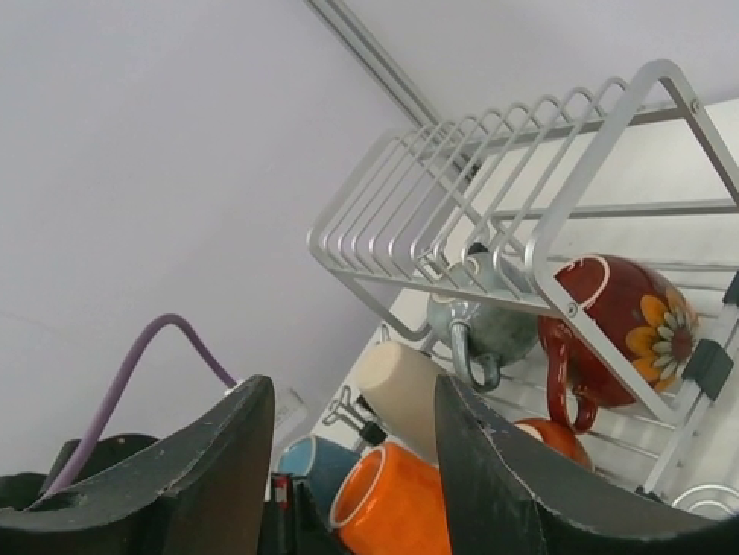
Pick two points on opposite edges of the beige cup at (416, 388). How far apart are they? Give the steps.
Actual size ~ 6.8 cm
Edges: (386, 427), (436, 365)
Apparent size = sqrt((436 - 386)**2 + (427 - 365)**2) = 80 px
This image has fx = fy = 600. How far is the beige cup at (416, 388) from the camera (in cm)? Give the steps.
Depth = focal length * actual size / apparent size = 600 * 6.8 / 80 = 51.0 cm
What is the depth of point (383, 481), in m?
0.406
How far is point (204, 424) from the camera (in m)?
0.108
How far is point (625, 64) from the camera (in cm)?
67.4
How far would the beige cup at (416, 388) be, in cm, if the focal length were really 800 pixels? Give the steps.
Depth = focal length * actual size / apparent size = 800 * 6.8 / 80 = 68.0 cm
